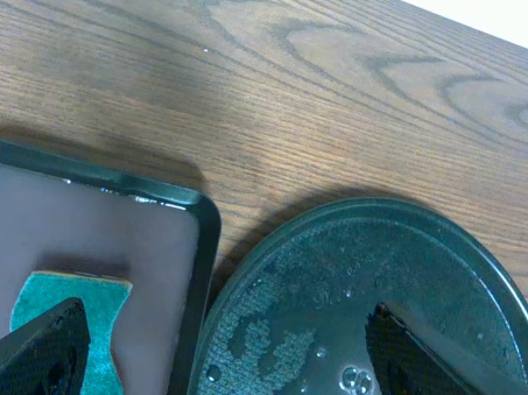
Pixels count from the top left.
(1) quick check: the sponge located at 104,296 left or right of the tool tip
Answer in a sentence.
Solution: For alignment with the sponge located at 104,296, the direction of travel is left.
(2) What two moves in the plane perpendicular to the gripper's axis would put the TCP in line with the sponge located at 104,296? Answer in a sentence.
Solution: To line the gripper up with the sponge located at 104,296 in its own frame, it should move 84 mm to the left and 107 mm down.
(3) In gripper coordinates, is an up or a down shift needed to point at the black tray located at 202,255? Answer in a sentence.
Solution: In gripper coordinates, the vertical direction toward the black tray located at 202,255 is down.
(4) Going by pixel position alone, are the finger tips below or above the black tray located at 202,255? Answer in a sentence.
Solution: The finger tips appear below the black tray located at 202,255 in the picture.
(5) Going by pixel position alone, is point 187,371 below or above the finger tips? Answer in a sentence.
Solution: In the camera image, point 187,371 is below the finger tips.
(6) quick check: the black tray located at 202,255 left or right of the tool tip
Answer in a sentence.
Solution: For alignment with the black tray located at 202,255, the direction of travel is left.
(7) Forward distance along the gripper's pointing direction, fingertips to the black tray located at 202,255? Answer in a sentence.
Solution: The black tray located at 202,255 lies ahead of the gripper tips, along the gripper axis, by 172 mm.
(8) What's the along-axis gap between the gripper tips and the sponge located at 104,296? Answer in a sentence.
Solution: In the gripper's forward direction, the gap from the tips to the sponge located at 104,296 measures 125 mm.
